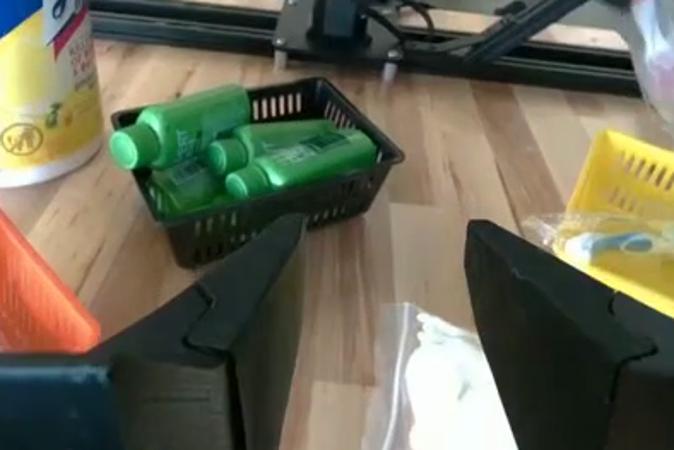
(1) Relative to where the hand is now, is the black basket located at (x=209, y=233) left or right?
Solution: left
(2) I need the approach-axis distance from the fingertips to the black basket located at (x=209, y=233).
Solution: 7.0 in
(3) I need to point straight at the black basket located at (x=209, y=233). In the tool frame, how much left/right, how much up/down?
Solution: left: 3.2 in, down: 3.5 in
